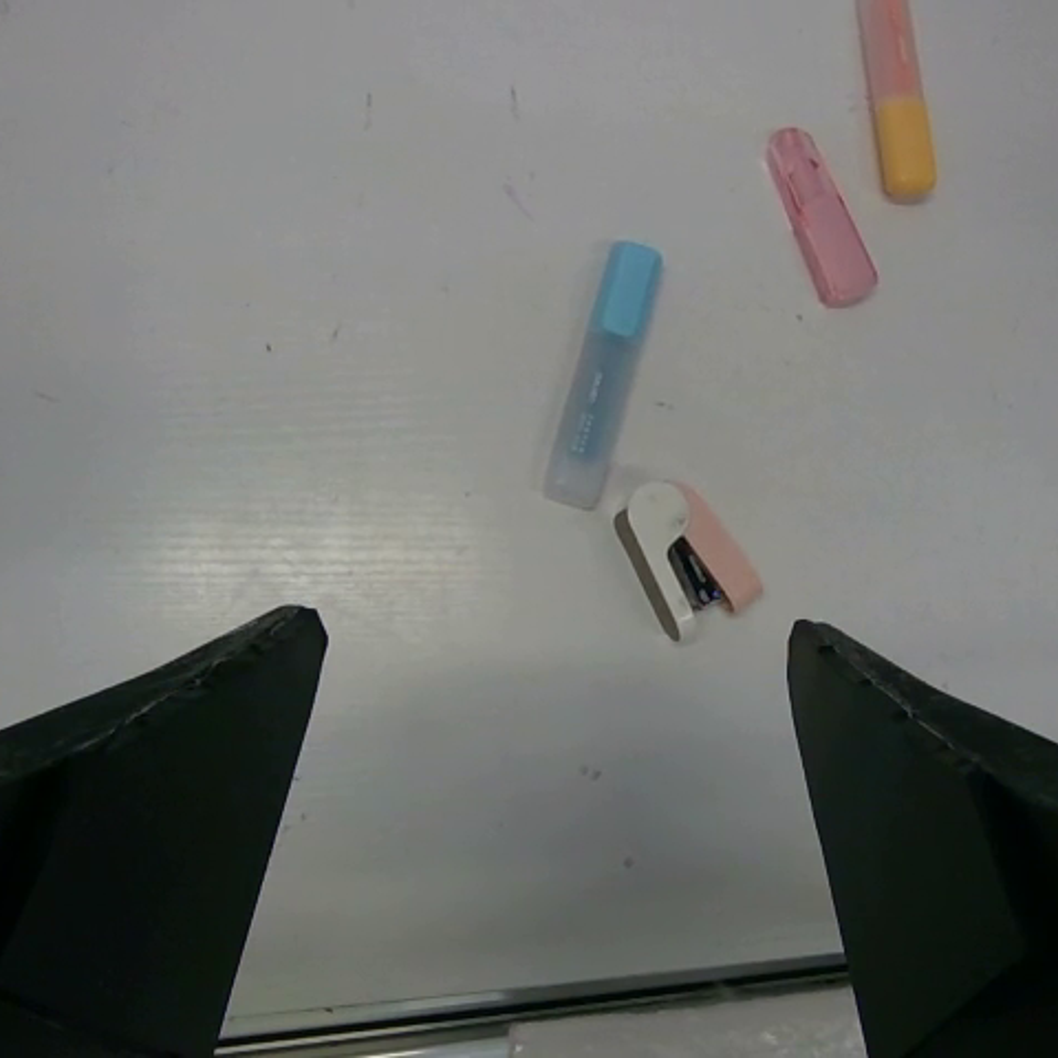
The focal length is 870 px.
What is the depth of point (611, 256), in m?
0.372
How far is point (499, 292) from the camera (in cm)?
37.3
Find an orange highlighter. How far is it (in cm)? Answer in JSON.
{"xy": [889, 104], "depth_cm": 39.7}
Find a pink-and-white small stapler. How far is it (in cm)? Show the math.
Location: (688, 563)
Opposite edges: (646, 486), (711, 603)
Size in the image = √((711 − 646)² + (603 − 486)²) = 134 px
True size ≈ 5.4 cm
Distance = focal length × true size ÷ size in the image = 870 × 5.4 ÷ 134 = 35.1 cm
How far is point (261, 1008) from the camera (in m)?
0.328
